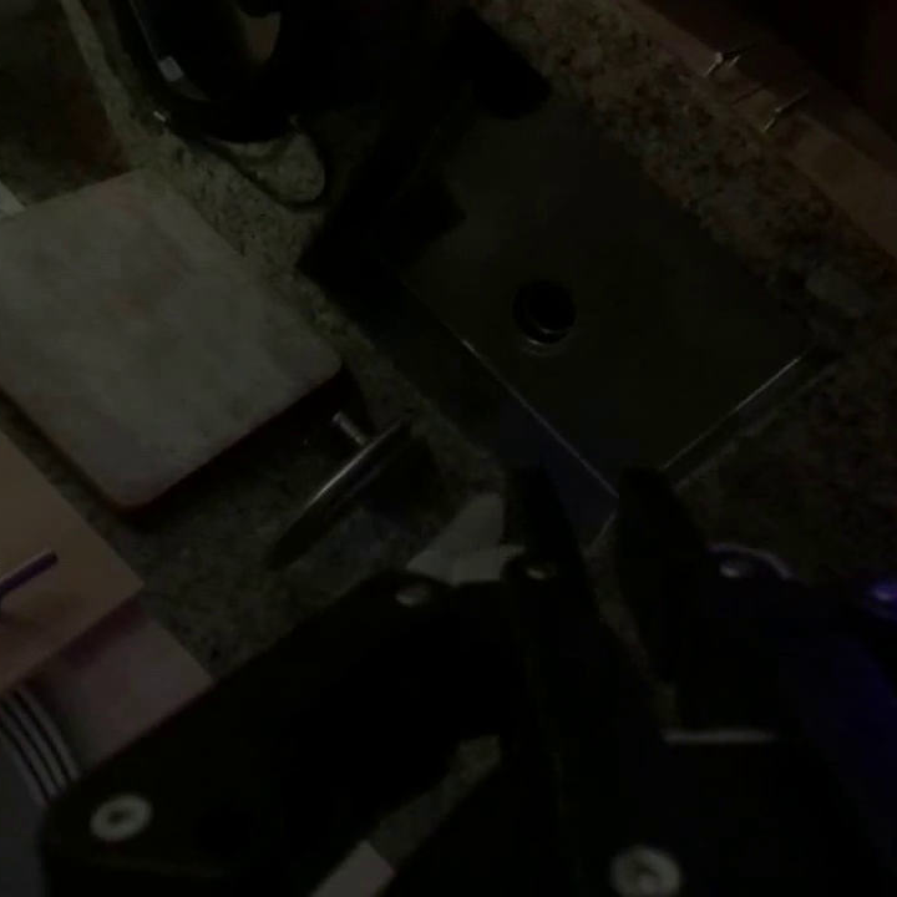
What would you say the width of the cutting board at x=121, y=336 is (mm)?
roughly 395 millimetres
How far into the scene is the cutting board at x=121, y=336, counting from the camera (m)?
That's 1.072 metres.
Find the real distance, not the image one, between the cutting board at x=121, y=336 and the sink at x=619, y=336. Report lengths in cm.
Roughly 60.5 centimetres.
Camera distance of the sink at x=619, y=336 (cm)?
114.8 centimetres or so.
